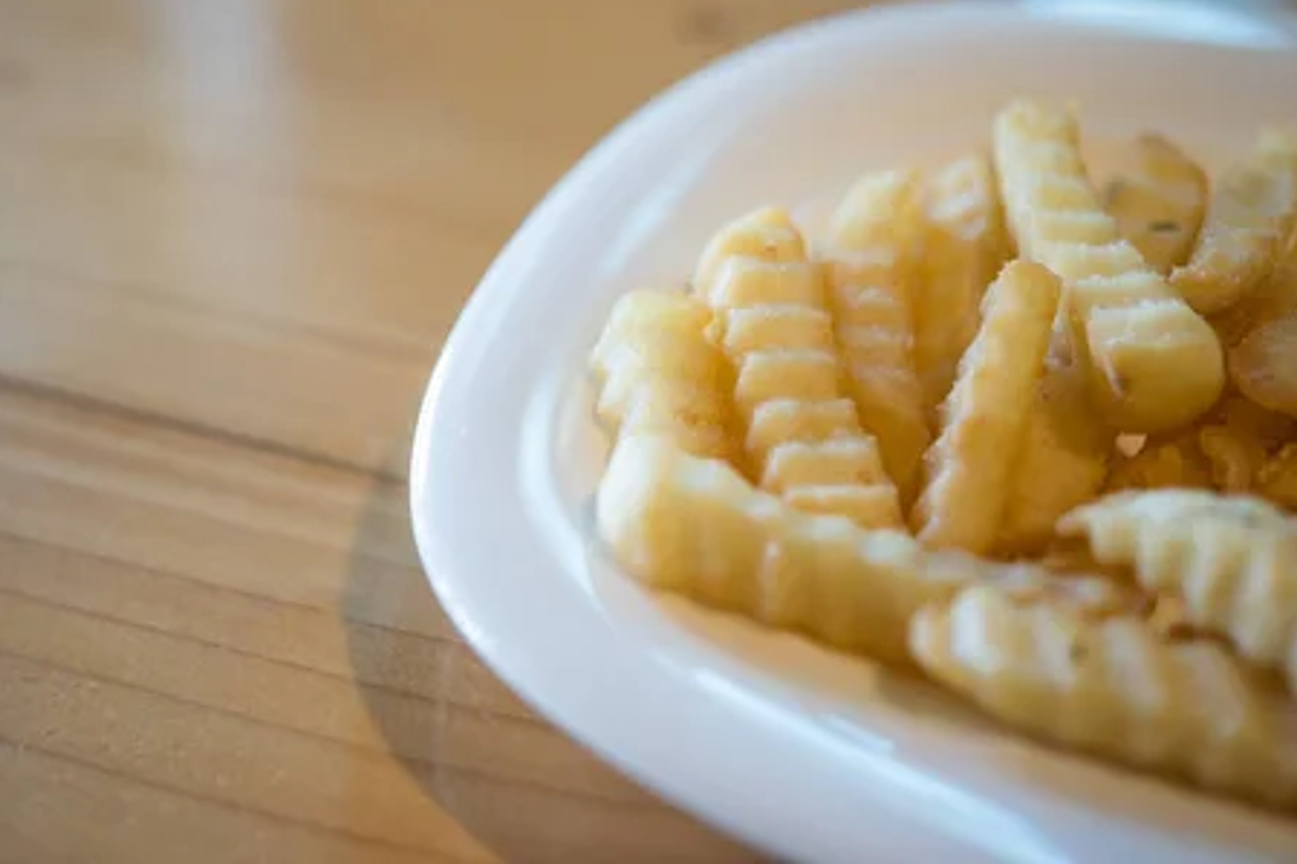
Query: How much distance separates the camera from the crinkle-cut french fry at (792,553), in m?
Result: 0.289
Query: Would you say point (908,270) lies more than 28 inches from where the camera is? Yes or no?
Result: no
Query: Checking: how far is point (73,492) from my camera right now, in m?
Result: 0.366
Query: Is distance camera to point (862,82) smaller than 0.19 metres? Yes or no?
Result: no
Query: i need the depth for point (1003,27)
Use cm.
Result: 38.5
